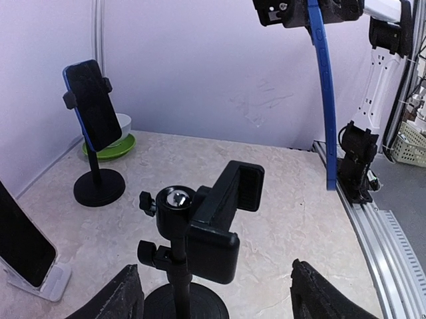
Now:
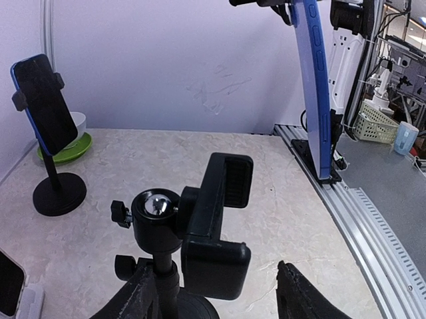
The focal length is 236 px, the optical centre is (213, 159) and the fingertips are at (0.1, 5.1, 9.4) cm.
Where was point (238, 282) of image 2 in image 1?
[230, 265]
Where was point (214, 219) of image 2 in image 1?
[216, 212]
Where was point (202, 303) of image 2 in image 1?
[216, 302]
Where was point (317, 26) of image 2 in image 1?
[323, 49]
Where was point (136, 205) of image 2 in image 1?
[160, 197]
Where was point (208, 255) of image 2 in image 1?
[204, 238]
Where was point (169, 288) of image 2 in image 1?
[182, 276]
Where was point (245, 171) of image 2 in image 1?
[255, 179]
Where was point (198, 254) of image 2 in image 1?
[196, 236]
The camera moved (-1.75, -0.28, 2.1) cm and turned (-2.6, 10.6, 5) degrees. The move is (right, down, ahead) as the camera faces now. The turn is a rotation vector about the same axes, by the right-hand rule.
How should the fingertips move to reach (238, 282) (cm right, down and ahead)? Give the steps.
Same point in image 1: (230, 265)
Lens distortion: significant, but it mostly cancels in the depth
Corrected for the turn = (230, 265) rotated by (2.6, -10.6, -5) degrees = (195, 252)
Parallax in x = 195 - 238 = -43 px
Pixels from centre = 195 - 213 = -18 px
Depth = (focal length * move right - pixels from centre * move ahead) / parallax = (236 * (-1.75) - (-18) * 2.1) / (-43) = (-413 - (-37.8)) / (-43) = -375.2 / (-43) = 8.7 cm
Right of the camera ~ 1.0 cm
Down from the camera ~ 5.0 cm
Offset = (right, down, depth) - fingertips = (1.0, 5.0, 8.7) - (0.1, 5.1, 9.4) = (0.9, -0.1, -0.7) cm
Between the fingers? yes
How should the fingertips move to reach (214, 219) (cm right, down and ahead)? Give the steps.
Same point in image 1: (216, 212)
Lens distortion: small
Corrected for the turn = (216, 212) rotated by (2.6, -10.6, -5) degrees = (176, 203)
Parallax in x = 176 - 214 = -38 px
Pixels from centre = 176 - 213 = -37 px
Depth = (focal length * move right - pixels from centre * move ahead) / parallax = (236 * (-1.75) - (-37) * 2.1) / (-38) = (-413 - (-77.7)) / (-38) = -335.3 / (-38) = 8.8 cm
Right of the camera = (x - centre x) * depth / focal length = (214 - 213) * 8.8 / 236 = 0.0 cm
Down from the camera = (y - centre y) * depth / focal length = (219 - 159) * 8.8 / 236 = 2.2 cm
Offset = (right, down, depth) - fingertips = (0.0, 2.2, 8.8) - (0.1, 5.1, 9.4) = (-0.1, -2.9, -0.6) cm
Between the fingers? no
